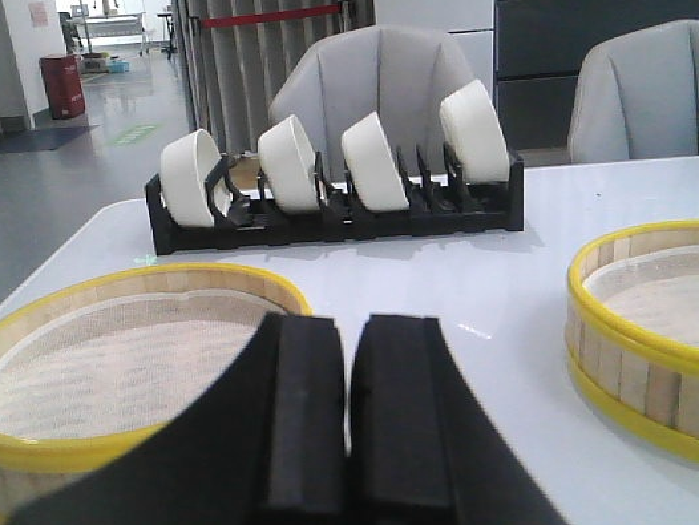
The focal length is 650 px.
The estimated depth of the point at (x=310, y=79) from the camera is 1511 millimeters.
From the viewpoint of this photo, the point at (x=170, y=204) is 703 millimeters away.
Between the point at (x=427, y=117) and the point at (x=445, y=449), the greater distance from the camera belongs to the point at (x=427, y=117).
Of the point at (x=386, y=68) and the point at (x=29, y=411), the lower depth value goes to the point at (x=29, y=411).
